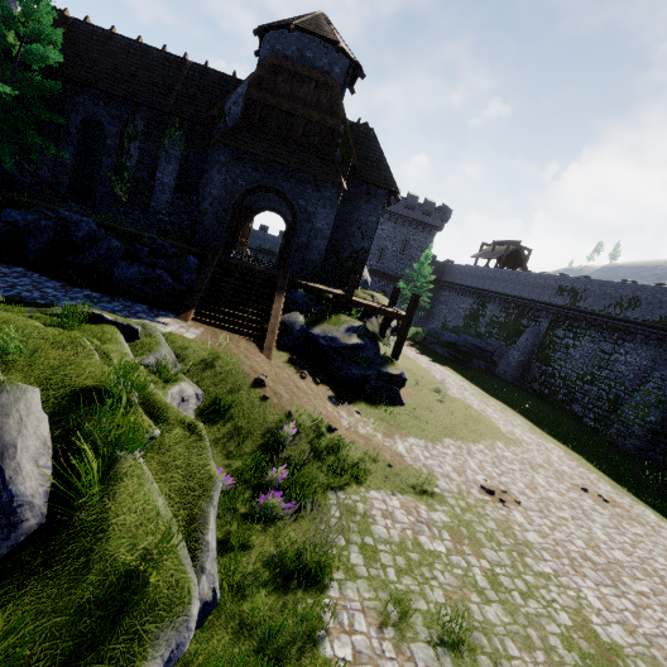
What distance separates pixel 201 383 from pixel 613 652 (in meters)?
10.3

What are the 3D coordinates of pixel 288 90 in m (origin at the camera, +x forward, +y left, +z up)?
(18.43, 2.07, 10.93)

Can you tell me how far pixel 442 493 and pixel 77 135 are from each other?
2320cm

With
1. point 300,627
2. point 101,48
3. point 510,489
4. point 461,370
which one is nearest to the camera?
point 300,627

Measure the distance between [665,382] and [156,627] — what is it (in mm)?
29818

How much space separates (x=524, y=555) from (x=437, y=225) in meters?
51.1

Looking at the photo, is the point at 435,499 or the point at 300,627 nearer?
the point at 300,627

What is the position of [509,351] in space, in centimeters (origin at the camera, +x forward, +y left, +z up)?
(3873, -1645, -176)

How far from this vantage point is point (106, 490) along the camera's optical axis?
4.81 metres

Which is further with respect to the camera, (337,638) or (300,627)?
(337,638)

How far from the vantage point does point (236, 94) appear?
59.3 feet

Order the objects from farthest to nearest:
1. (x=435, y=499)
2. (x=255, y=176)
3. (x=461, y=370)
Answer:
(x=461, y=370), (x=255, y=176), (x=435, y=499)

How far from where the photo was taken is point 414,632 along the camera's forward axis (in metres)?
6.53

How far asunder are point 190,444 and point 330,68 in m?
22.0

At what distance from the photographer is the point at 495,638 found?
6983mm

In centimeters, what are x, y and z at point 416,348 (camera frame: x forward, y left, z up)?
(4023, -805, -146)

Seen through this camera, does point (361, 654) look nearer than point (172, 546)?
No

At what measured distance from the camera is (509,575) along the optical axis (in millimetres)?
8865

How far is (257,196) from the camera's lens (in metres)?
29.9

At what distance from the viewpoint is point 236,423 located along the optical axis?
1035 centimetres

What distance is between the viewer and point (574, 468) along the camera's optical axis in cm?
1771

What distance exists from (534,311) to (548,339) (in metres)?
3.78

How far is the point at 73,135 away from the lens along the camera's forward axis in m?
20.1
